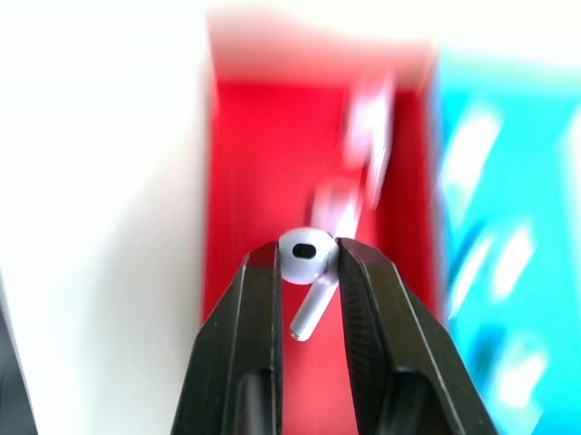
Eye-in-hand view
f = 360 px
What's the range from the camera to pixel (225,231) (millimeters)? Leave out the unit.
148

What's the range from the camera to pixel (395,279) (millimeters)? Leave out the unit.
72

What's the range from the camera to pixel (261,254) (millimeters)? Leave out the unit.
84

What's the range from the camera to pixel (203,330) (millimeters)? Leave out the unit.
64

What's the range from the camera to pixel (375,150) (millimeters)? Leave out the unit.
159

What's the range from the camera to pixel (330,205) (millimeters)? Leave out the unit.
154

